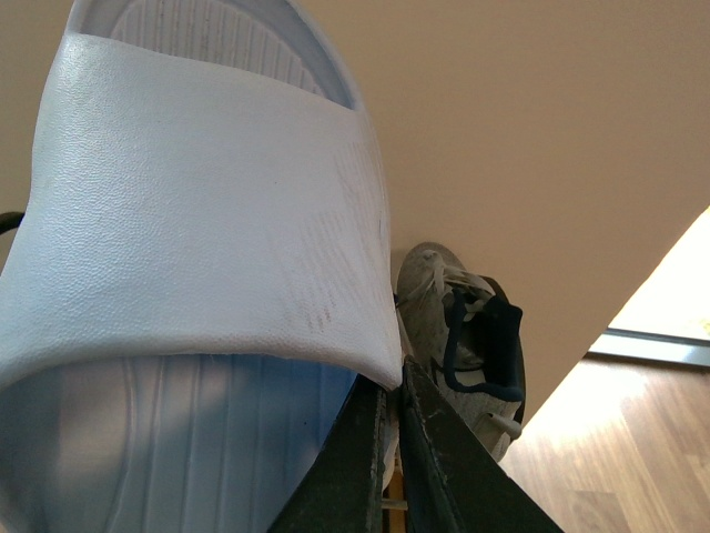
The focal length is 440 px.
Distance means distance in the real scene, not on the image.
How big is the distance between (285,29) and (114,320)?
0.101 m

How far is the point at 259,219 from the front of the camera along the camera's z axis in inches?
3.26

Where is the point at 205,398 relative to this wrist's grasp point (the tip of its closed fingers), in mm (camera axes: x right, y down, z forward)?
(-49, 12, 20)

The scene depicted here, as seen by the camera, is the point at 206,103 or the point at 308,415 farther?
the point at 308,415

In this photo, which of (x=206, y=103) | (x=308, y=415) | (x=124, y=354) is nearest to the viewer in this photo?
(x=124, y=354)

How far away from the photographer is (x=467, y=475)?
6.5cm

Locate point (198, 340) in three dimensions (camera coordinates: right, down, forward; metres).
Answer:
(-0.024, 0.010, 0.067)

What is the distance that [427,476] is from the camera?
0.071m

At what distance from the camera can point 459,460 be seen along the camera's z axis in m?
0.067

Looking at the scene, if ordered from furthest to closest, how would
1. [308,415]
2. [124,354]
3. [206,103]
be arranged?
[308,415] → [206,103] → [124,354]

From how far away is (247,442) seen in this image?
0.380 feet

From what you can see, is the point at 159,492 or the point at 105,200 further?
the point at 159,492

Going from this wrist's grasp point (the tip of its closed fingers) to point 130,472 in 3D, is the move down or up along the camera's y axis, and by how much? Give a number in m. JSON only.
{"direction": "down", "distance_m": 0.027}

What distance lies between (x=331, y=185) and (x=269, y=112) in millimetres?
22

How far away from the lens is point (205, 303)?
0.228 ft

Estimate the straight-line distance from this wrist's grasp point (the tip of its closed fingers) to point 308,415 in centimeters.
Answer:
2.9

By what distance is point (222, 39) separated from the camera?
12.0 centimetres

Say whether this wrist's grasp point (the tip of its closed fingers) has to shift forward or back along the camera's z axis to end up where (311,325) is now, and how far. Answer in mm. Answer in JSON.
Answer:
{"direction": "back", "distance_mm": 24}

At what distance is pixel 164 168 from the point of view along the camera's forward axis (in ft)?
0.266

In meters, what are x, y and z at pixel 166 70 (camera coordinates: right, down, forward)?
(-0.041, -0.043, 0.094)

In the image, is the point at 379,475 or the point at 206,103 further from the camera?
the point at 206,103

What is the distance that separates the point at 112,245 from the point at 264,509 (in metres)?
0.075

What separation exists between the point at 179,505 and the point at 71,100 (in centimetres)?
9.5

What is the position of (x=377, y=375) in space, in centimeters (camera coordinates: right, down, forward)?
(0.4, 2.0, 8.3)

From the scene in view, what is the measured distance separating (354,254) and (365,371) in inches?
0.96

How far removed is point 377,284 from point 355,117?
0.169 feet

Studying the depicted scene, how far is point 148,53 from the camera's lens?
0.095 m
